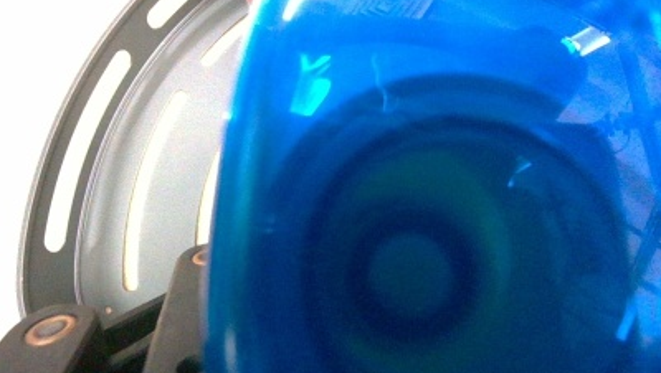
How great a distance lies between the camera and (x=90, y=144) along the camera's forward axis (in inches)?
7.75

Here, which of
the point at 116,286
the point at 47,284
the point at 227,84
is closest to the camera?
the point at 47,284

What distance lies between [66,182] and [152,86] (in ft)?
0.24

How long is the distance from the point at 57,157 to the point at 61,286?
66 mm

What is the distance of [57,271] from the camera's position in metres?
0.18

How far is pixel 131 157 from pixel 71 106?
0.133ft

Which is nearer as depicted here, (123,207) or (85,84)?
(85,84)

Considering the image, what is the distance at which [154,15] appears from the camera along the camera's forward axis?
202mm

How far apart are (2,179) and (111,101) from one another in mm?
81

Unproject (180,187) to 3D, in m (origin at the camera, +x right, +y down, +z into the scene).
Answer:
(-0.086, 0.000, 0.204)

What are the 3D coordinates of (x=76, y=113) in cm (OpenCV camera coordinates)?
(-13.0, -3.8, 18.0)

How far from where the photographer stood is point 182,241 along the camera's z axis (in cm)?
19.8

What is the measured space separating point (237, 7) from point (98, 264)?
0.17 metres

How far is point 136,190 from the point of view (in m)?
0.20

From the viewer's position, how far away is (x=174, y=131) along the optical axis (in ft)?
0.69

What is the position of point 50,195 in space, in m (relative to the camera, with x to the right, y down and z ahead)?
(-0.139, 0.004, 0.174)

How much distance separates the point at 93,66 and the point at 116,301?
0.12 metres

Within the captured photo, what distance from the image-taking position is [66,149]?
0.18 m

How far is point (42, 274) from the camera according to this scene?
0.559 ft

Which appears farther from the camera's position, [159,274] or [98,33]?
[98,33]

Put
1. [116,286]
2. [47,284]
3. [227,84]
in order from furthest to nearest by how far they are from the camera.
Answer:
[227,84] > [116,286] > [47,284]

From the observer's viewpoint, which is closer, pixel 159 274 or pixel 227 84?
pixel 159 274

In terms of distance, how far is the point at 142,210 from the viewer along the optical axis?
0.20 meters
